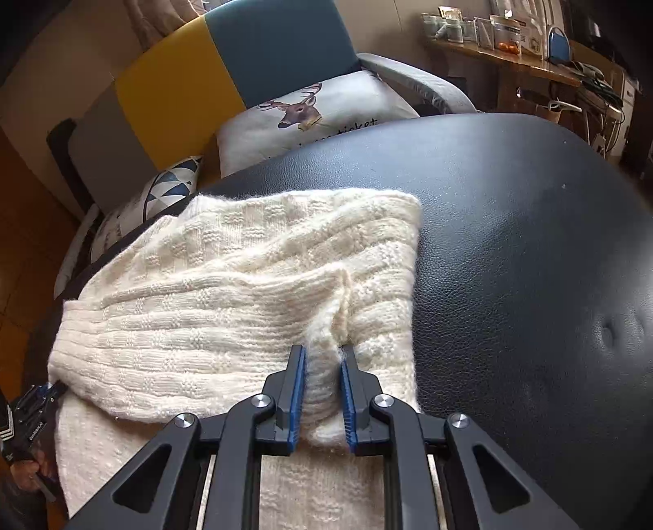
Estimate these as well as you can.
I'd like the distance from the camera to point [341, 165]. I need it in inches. 9.2 inches.
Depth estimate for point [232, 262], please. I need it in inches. 7.2 inches.
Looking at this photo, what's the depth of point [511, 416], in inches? 3.8 inches.
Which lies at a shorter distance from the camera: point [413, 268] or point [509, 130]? Point [413, 268].
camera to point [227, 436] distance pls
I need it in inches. 2.4 inches.
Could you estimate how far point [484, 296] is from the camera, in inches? 5.3 inches.
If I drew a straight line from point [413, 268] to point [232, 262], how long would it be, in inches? 5.1 inches.
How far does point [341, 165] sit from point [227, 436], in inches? 9.6 inches.
